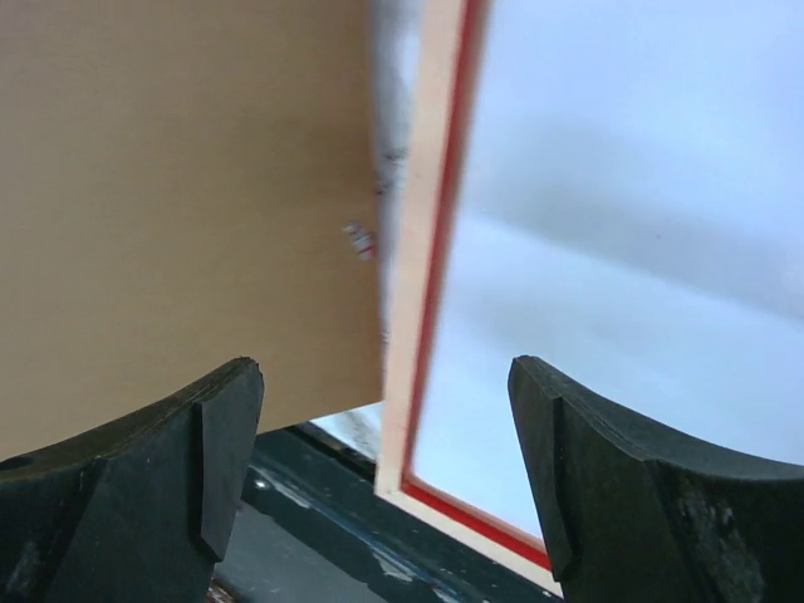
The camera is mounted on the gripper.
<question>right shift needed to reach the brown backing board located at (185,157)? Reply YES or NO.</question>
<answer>NO</answer>
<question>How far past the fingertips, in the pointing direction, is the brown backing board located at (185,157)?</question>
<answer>8.5 cm</answer>
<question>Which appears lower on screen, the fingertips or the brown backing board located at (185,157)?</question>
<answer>the fingertips</answer>
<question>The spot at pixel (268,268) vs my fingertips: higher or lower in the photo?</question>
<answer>higher</answer>
